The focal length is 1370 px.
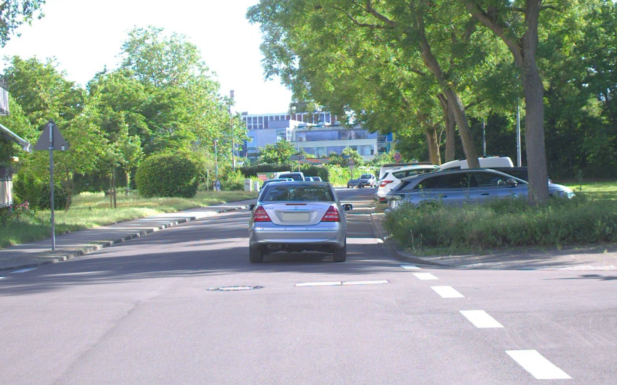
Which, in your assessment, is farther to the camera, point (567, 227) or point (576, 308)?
point (567, 227)

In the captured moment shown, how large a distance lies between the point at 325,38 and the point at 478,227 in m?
22.6

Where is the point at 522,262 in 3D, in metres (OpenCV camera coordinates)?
(3.56, 1.16, 22.86)

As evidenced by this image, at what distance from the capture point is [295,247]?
892 inches

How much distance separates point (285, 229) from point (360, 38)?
26.5m

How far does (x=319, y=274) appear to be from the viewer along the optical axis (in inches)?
837

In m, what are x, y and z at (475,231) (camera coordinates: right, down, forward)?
(3.08, 0.72, 25.30)

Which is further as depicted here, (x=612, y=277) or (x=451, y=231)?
(x=451, y=231)

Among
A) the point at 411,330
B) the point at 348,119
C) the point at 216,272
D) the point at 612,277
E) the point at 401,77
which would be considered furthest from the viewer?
the point at 348,119

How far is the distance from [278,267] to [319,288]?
4902 millimetres

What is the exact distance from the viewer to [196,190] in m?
79.9

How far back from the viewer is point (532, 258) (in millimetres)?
23317

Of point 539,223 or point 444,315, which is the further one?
point 539,223

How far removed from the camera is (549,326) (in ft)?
42.9

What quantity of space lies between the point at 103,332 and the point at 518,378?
5138mm

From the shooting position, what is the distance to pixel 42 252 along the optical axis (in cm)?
3076

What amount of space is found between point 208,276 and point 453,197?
9.87 metres

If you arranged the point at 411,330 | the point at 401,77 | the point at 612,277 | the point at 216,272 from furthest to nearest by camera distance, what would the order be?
the point at 401,77
the point at 216,272
the point at 612,277
the point at 411,330

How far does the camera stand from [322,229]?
2254 centimetres

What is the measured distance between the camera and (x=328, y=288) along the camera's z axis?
59.2 feet

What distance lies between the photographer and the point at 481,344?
39.6ft

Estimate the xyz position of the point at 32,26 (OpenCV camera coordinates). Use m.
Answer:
(-7.39, -4.43, 36.68)

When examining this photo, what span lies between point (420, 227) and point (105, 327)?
44.9 ft
